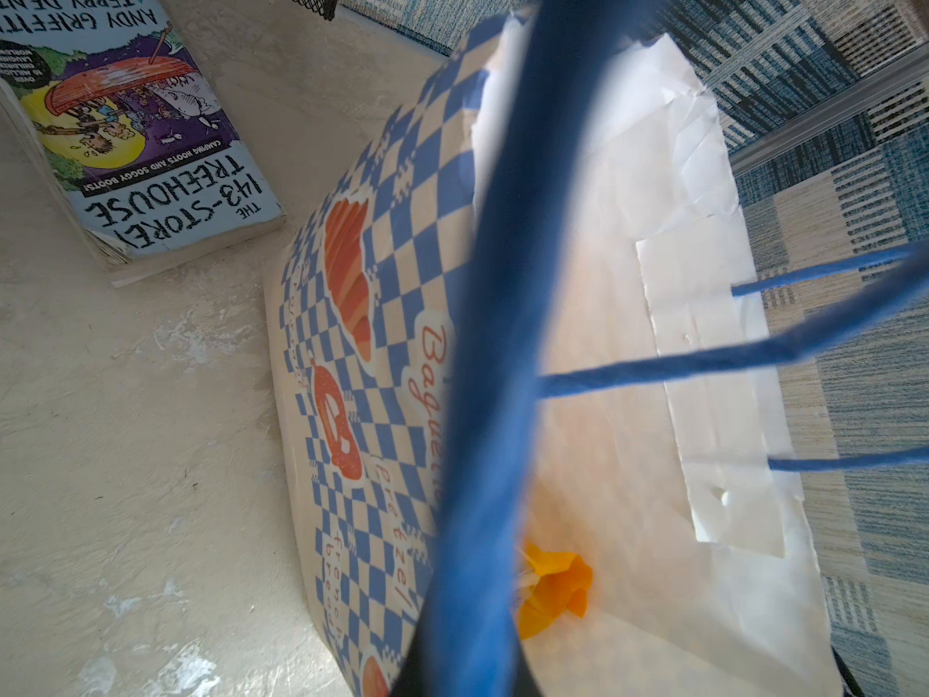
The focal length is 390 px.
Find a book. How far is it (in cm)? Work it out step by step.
Position in the image: (144, 161)
Opposite edges: (34, 158), (191, 56)
Size in the image = sqrt((191 - 34)^2 + (158 - 56)^2) = 187 px
Physical size ≈ 14.1 cm
Distance from the camera = focal length * physical size / size in the image = 390 * 14.1 / 187 = 29.4 cm
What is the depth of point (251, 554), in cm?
28.9
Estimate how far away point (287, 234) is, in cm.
35.0
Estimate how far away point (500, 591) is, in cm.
7.4
